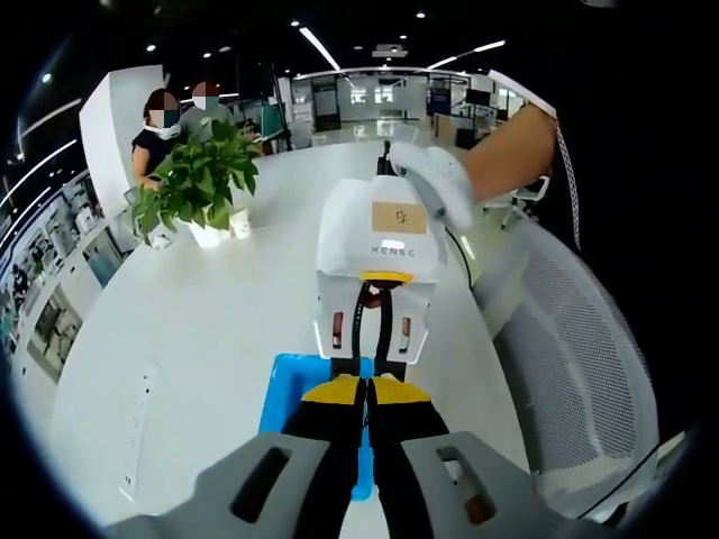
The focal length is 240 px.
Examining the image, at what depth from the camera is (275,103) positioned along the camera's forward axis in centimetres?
127.6

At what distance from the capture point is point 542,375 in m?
0.236

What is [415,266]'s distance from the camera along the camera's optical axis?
106 millimetres

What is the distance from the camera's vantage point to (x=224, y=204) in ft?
1.560

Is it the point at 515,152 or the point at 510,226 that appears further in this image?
the point at 510,226

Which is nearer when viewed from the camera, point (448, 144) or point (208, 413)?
point (208, 413)

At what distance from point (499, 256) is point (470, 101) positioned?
492.1 cm

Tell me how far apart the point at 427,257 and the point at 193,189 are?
1.822 feet

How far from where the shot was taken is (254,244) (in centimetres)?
55.9

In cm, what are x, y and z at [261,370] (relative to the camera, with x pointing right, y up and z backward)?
(-14.9, -14.7, -30.2)

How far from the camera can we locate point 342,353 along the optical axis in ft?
0.531

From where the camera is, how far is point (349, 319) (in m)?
0.164

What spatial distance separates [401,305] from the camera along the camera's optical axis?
166 mm

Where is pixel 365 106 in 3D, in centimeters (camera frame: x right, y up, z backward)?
(5.9, 382.4, -458.0)

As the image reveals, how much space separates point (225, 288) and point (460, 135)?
5.028 metres

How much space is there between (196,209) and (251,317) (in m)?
0.290

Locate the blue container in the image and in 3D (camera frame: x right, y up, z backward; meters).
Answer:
(287,393), at (-0.098, -0.159, -0.264)

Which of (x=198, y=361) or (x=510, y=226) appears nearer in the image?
(x=198, y=361)
